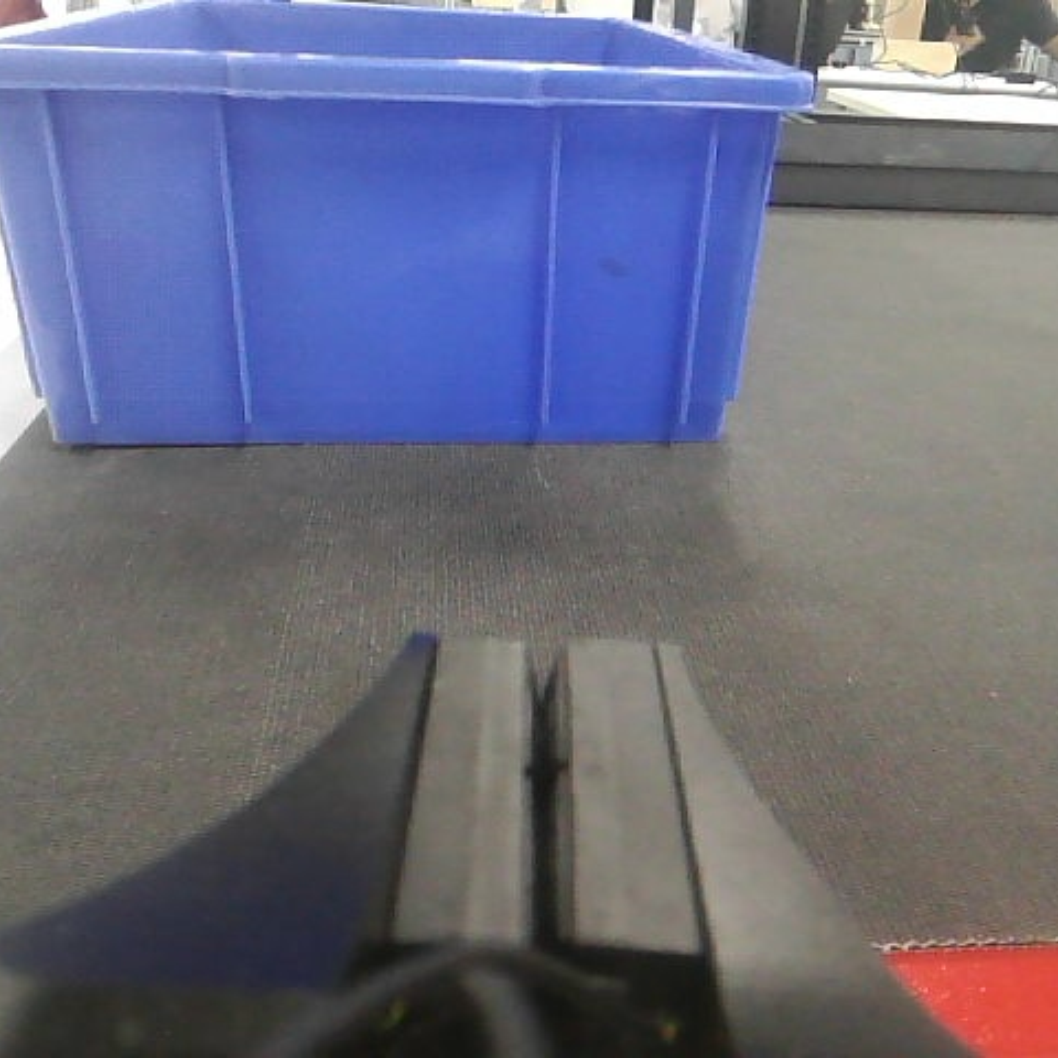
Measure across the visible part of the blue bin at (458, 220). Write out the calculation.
True size ≈ 31.5 cm
Edge pixels: (0, 224), (762, 218)
Apparent size = √((762 - 0)² + (224 - 218)²) = 762 px
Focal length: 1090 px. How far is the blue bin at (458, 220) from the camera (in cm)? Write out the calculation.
Depth = focal length × true size / apparent size = 1090 × 31.5 / 762 = 45.1 cm
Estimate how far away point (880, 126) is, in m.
1.049
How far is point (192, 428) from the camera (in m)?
0.489
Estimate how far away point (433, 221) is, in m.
0.458
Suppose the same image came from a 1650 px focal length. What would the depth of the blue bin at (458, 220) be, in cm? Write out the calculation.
Depth = focal length × true size / apparent size = 1650 × 31.5 / 762 = 68.2 cm
